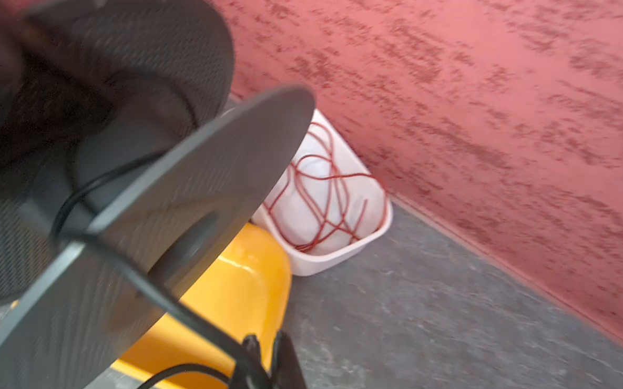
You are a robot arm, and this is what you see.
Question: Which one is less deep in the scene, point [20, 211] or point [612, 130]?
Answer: point [20, 211]

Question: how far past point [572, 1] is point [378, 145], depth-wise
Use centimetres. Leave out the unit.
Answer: 20.3

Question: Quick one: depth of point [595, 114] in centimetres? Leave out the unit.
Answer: 40.1

